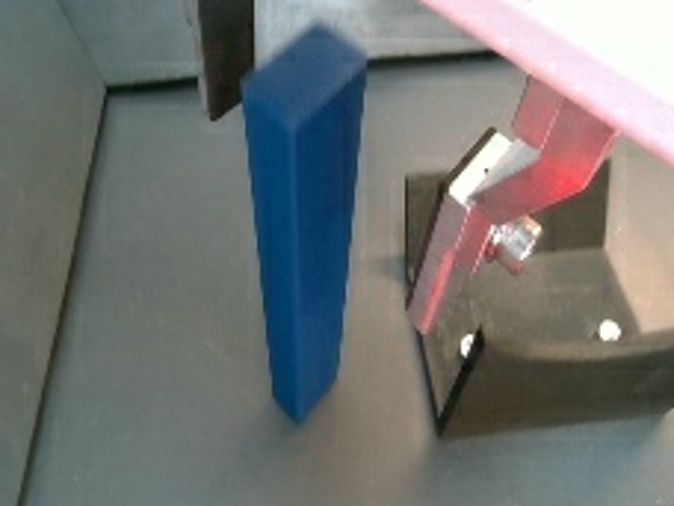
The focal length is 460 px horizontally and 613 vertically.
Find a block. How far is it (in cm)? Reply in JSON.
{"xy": [303, 110], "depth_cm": 12.1}
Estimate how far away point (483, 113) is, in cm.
34.0
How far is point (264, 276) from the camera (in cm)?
17.5
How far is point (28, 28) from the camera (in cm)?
31.7
